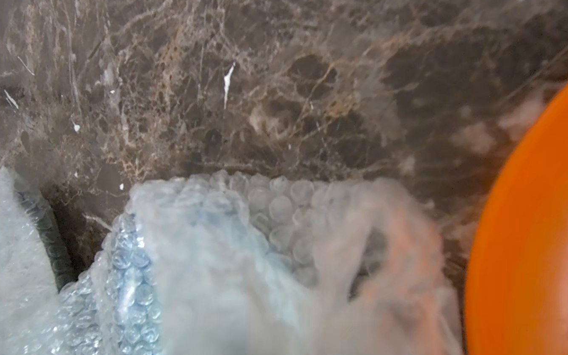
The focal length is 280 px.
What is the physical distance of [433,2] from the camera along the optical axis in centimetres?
8.2

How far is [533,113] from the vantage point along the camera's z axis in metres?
0.071

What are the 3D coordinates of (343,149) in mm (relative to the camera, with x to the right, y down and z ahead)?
(22, -9, 102)

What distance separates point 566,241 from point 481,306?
24 mm

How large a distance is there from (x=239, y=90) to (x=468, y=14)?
0.283 feet

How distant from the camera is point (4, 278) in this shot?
0.234 m

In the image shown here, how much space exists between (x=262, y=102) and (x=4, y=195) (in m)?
0.212

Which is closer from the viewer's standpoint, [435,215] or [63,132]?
[435,215]

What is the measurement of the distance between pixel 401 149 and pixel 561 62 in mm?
44

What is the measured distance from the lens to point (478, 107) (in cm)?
7.8

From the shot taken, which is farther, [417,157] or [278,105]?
[278,105]

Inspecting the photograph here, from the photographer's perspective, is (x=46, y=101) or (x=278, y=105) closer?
(x=278, y=105)

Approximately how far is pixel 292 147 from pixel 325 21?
0.143ft

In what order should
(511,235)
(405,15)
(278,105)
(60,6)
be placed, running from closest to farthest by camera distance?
(511,235)
(405,15)
(278,105)
(60,6)

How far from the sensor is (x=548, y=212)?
61mm

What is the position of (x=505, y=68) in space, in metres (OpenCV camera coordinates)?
(0.061, -0.028, 0.074)

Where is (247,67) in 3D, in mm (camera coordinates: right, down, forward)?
(-14, -43, 122)

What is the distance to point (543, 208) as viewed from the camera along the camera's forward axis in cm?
6.1

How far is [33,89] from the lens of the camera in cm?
23.3

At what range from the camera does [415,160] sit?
89 millimetres

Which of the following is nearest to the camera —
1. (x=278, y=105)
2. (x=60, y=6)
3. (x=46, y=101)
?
(x=278, y=105)

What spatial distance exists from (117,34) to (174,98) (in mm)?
55

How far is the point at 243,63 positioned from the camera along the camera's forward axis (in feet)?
0.403
